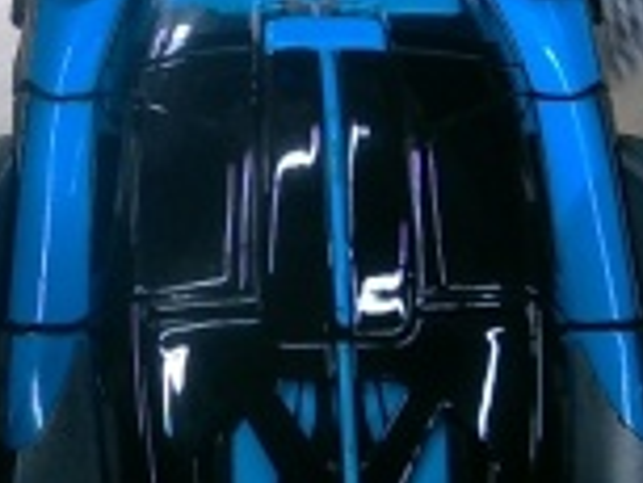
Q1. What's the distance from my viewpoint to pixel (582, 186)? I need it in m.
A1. 0.086 metres from the camera.

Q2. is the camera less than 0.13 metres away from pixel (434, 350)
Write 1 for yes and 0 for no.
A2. 1

